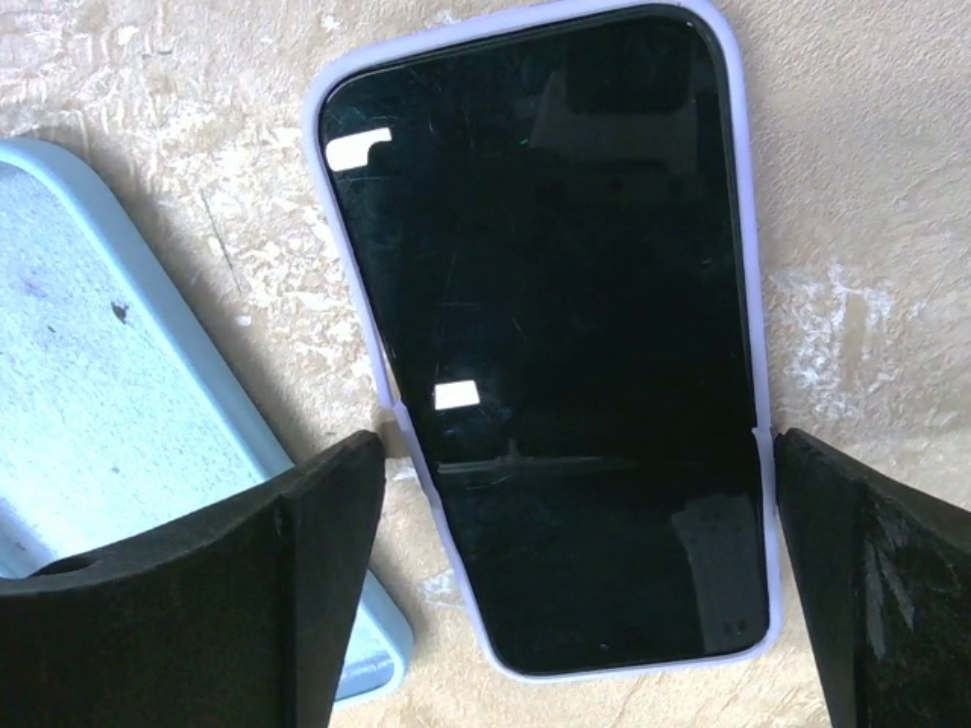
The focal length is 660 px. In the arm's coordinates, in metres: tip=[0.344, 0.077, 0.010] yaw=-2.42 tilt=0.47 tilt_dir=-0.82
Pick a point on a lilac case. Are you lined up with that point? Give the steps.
Lilac case: pixel (458, 37)
Spot straight below the gripper: (578, 442)
Offset right in the image ≈ -0.019 m
Offset up in the image ≈ 0.082 m
Image right, in the arm's axes = (cos(yaw), sin(yaw)) = (cos(-2.42), sin(-2.42)) = (-0.751, -0.661)
Image up, in the arm's axes = (-sin(yaw), cos(yaw)) = (0.661, -0.751)
Move = offset right × image right + offset up × image up = -0.019 × (-0.751, -0.661) + 0.082 × (0.661, -0.751) = (0.068, -0.049) m
Goal = tip + move = (0.344, 0.077) + (0.068, -0.049) = (0.412, 0.028) m
Distance to move = √(0.068² + (-0.049)²) = 0.084 m
Lined up (within 0.02 m)? 0.084 ≥ 0.02, so no
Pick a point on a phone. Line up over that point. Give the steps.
Phone: pixel (527, 137)
Spot straight below the gripper: (578, 442)
Offset right in the image ≈ -0.008 m
Offset up in the image ≈ 0.067 m
Image right, in the arm's axes = (cos(yaw), sin(yaw)) = (cos(-2.42), sin(-2.42)) = (-0.751, -0.661)
Image up, in the arm's axes = (-sin(yaw), cos(yaw)) = (0.661, -0.751)
Move = offset right × image right + offset up × image up = -0.008 × (-0.751, -0.661) + 0.067 × (0.661, -0.751) = (0.050, -0.045) m
Goal = tip + move = (0.344, 0.077) + (0.050, -0.045) = (0.394, 0.032) m
Distance to move = √(0.050² + (-0.045)²) = 0.067 m
Lined up already (within 0.02 m)? 0.067 ≥ 0.02, so no
